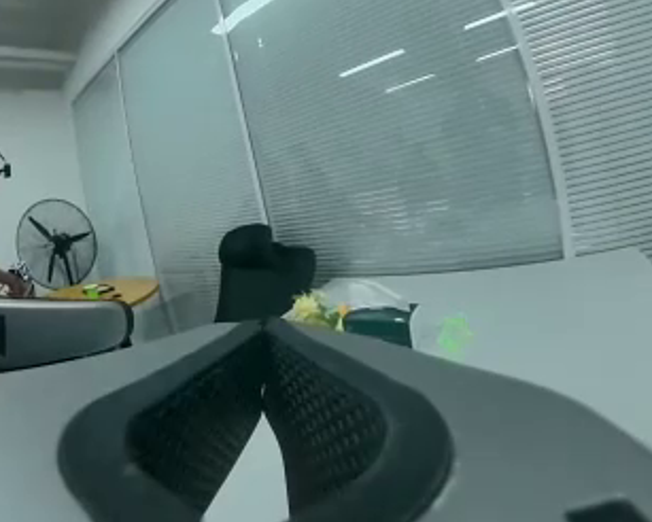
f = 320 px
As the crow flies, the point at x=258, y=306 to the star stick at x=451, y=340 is 0.73 meters.
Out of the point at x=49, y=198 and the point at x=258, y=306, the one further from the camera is the point at x=49, y=198.
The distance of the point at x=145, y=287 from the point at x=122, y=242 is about 0.88 meters.
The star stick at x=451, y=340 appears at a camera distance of 0.70 meters.
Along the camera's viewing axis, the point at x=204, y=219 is 1.59 meters out.
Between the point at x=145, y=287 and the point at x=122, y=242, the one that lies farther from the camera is the point at x=122, y=242.
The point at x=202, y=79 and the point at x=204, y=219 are 0.73 meters apart.
